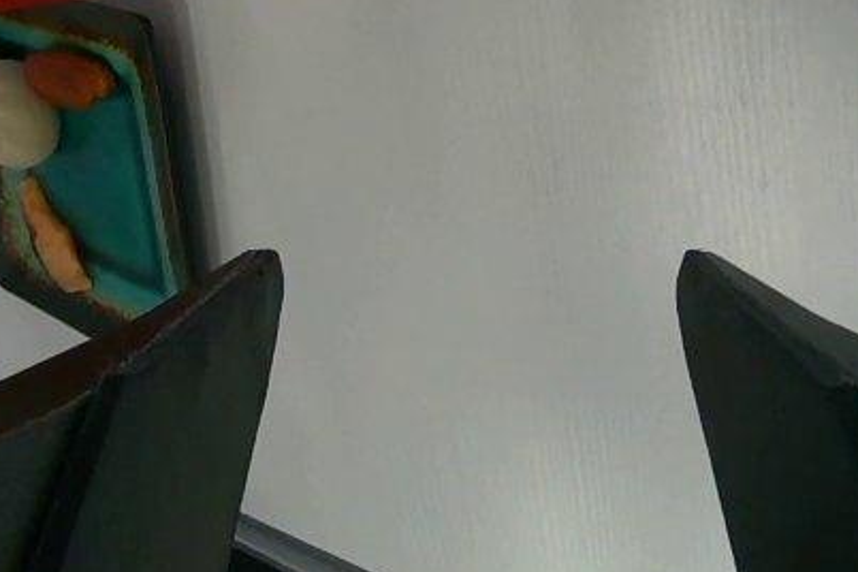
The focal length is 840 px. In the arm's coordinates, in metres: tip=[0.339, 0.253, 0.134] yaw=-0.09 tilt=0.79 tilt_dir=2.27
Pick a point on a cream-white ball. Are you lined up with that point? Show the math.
Cream-white ball: at (5, 120)
Going straight down, the gripper lands at: (727, 111)
Offset right in the image ≈ -0.362 m
Offset up in the image ≈ -0.053 m
Image right, in the arm's axes = (cos(yaw), sin(yaw)) = (cos(-0.09), sin(-0.09)) = (0.996, -0.090)
Image up, in the arm's axes = (-sin(yaw), cos(yaw)) = (0.090, 0.996)
Move = offset right * image right + offset up * image up = -0.362 * (0.996, -0.090) + (-0.053) * (0.090, 0.996) = (-0.365, -0.020) m
Goal = tip + move = (0.339, 0.253) + (-0.365, -0.020) = (-0.026, 0.233) m
Distance to move = sqrt((-0.365)^2 + (-0.020)^2) = 0.366 m
Lined up (within 0.02 m)? 0.366 >= 0.02, so no
